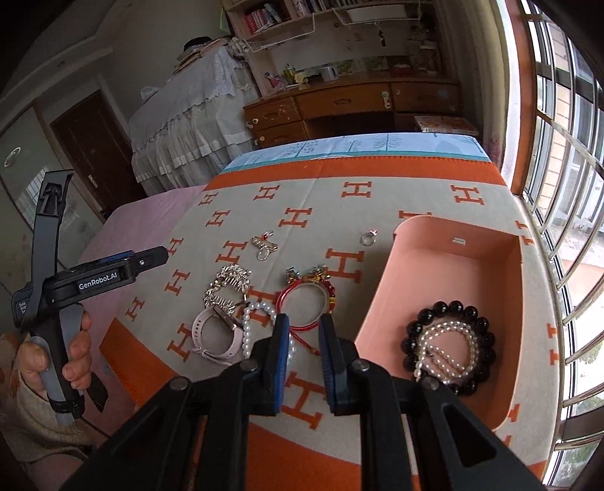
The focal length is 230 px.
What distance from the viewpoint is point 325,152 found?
0.48 metres

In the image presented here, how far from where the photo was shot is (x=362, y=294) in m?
0.23

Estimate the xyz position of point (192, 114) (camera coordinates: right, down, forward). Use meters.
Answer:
(-0.754, -1.000, 1.219)

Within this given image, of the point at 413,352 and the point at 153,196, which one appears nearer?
the point at 413,352

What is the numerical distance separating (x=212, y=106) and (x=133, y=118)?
1.35 metres

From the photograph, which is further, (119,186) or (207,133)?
(119,186)

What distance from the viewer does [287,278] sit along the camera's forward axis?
0.26m

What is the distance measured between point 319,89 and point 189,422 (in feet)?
4.17

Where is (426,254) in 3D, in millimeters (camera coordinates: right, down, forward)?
(133, -6, 223)

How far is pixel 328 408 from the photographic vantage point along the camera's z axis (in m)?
0.17

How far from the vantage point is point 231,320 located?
0.24 meters

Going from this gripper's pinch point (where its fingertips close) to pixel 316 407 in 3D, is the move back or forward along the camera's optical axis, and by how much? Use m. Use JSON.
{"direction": "forward", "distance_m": 0.040}

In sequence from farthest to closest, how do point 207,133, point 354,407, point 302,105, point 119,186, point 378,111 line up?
point 119,186
point 207,133
point 302,105
point 378,111
point 354,407

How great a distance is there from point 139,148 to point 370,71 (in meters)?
2.12

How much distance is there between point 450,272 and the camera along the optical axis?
20.2 centimetres

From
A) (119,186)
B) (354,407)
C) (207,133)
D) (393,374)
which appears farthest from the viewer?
(119,186)

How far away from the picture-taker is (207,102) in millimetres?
1146

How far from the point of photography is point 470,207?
0.824ft

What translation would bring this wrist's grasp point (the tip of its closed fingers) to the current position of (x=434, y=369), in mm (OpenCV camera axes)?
(105, 52, 21)

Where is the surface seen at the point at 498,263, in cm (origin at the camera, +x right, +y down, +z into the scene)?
(20.8, 0.4, 17.9)

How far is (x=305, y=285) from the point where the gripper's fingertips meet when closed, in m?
0.13

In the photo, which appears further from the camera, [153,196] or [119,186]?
[119,186]

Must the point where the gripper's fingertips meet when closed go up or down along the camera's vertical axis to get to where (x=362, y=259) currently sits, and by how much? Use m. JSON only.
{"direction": "up", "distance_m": 0.037}

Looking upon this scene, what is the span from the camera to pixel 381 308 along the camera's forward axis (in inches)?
7.87

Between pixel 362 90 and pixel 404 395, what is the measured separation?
1.20 meters

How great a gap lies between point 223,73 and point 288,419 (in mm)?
1661

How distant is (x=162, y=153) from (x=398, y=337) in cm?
204.9
